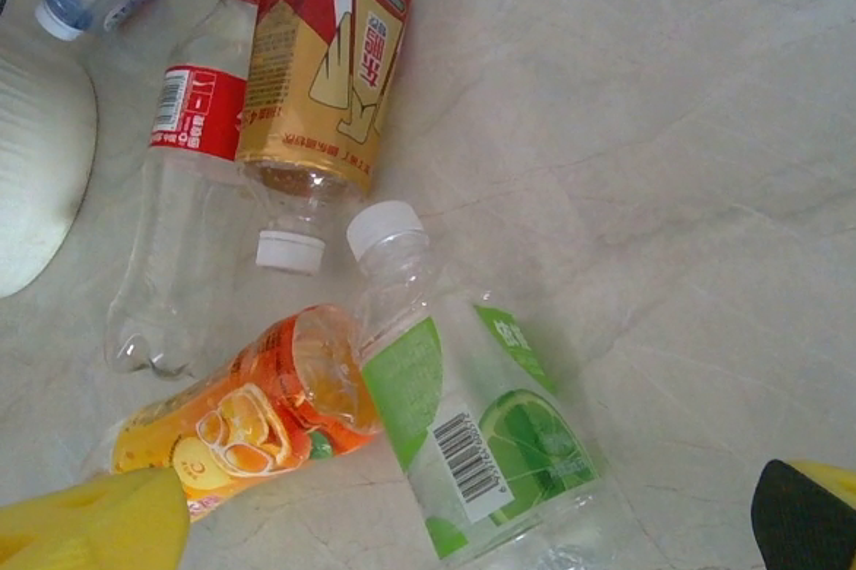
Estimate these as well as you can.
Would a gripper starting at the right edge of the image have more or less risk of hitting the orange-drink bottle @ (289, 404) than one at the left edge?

Less

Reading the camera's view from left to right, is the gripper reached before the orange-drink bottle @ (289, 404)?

No

